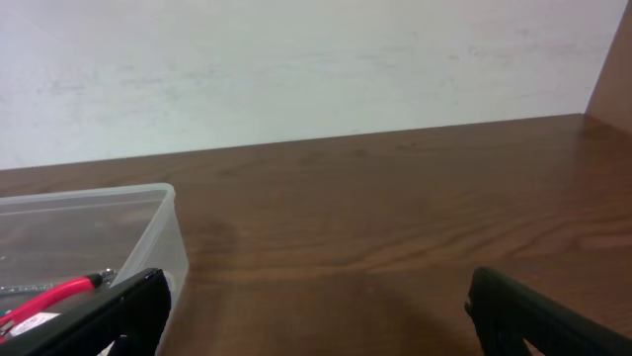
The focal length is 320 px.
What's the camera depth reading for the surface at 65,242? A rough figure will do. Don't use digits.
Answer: thirteen inches
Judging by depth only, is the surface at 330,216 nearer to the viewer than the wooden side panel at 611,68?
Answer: yep
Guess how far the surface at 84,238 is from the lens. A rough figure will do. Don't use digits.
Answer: thirteen inches
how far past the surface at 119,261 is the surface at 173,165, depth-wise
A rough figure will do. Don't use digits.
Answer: eight inches
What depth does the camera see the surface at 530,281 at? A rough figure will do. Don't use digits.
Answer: twelve inches
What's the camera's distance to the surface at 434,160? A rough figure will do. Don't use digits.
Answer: twenty inches
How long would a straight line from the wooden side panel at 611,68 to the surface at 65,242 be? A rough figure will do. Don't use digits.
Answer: thirty-four inches
